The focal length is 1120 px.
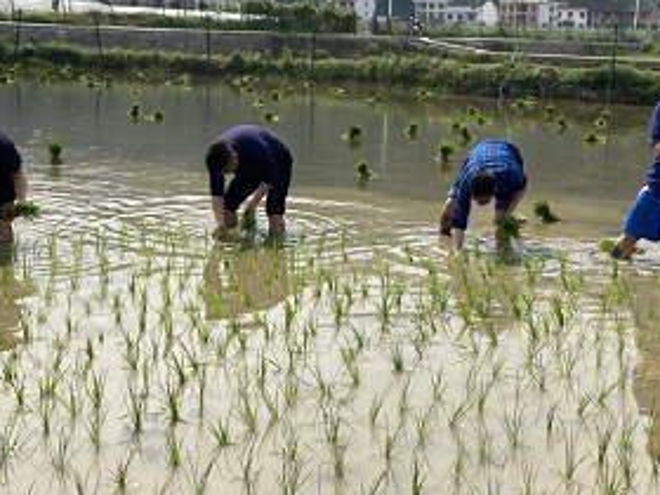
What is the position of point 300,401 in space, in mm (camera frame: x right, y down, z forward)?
(-144, 762, 5545)

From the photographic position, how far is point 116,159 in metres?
15.8

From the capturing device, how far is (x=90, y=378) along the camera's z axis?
5852 millimetres

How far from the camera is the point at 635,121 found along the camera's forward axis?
24749 mm

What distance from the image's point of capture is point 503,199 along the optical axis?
9300 mm

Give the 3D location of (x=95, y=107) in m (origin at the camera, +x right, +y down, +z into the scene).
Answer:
(-5.09, -3.05, 24.26)

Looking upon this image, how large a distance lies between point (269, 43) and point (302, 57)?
284 centimetres

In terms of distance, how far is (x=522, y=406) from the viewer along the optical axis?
5565 millimetres

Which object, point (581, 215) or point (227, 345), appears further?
point (581, 215)

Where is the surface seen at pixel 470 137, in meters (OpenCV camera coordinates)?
(2.52, -1.97, 19.94)

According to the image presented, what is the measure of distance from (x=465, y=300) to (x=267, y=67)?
1119 inches

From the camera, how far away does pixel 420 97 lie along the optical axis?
30.6m

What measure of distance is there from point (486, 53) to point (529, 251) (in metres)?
29.4

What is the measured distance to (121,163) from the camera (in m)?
15.3

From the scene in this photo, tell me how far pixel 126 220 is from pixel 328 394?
5.60m

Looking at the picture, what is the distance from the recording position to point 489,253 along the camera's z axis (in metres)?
9.44

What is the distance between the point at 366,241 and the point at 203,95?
19.9 meters

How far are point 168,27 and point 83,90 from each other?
16.3 m

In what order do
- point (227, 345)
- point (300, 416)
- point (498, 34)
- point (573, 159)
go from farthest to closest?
point (498, 34), point (573, 159), point (227, 345), point (300, 416)

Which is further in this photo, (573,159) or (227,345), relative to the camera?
(573,159)

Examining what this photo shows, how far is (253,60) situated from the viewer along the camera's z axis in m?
35.5

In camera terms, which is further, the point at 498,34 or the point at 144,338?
the point at 498,34

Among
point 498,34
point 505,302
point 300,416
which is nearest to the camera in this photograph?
point 300,416
